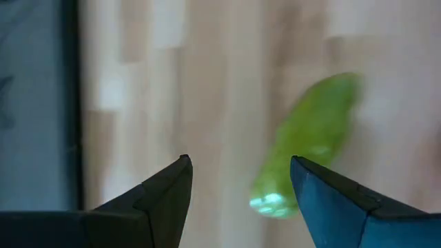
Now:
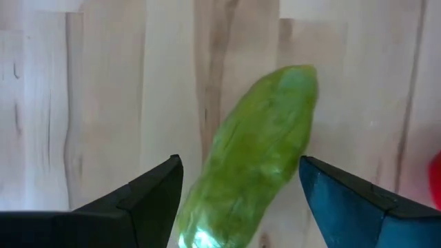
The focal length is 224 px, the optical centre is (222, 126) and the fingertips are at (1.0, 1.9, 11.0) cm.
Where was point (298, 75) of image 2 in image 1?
[343, 81]
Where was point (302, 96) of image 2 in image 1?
[343, 98]
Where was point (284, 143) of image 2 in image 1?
[329, 134]
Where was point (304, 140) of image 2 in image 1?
[344, 131]
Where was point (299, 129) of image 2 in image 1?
[339, 123]
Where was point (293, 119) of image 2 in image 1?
[335, 116]
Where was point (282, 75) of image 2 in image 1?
[329, 82]
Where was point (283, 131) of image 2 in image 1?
[326, 124]
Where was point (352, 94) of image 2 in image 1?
[394, 94]
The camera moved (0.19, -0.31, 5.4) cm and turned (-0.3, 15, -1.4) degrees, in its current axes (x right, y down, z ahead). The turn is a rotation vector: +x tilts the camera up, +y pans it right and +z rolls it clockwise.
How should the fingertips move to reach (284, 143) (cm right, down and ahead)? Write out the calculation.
In image 1: (329, 134)
Lens distortion: small, but there's too little parallax to triangulate reliably
Depth ≈ 11.7 cm
Right of the camera = (x − centre x) × depth / focal length = (284 − 222) × 11.7 / 224 = 3.2 cm
Down from the camera = (y − centre y) × depth / focal length = (143 − 126) × 11.7 / 224 = 0.9 cm
From the fingertips = (right, down, depth) − fingertips = (3.2, 0.9, 11.7) − (1.0, 1.9, 11.0) = (2.2, -1.0, 0.7) cm
Would the fingertips close on that exact spot? maybe
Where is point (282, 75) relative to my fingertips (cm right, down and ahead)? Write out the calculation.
In image 1: (329, 82)
Lens distortion: small, but there's too little parallax to triangulate reliably
Depth ≈ 12.6 cm
Right of the camera = (x − centre x) × depth / focal length = (282 − 222) × 12.6 / 224 = 3.4 cm
Down from the camera = (y − centre y) × depth / focal length = (75 − 126) × 12.6 / 224 = -2.9 cm
From the fingertips = (right, down, depth) − fingertips = (3.4, -2.9, 12.6) − (1.0, 1.9, 11.0) = (2.4, -4.8, 1.6) cm
Would the fingertips close on that exact spot? no
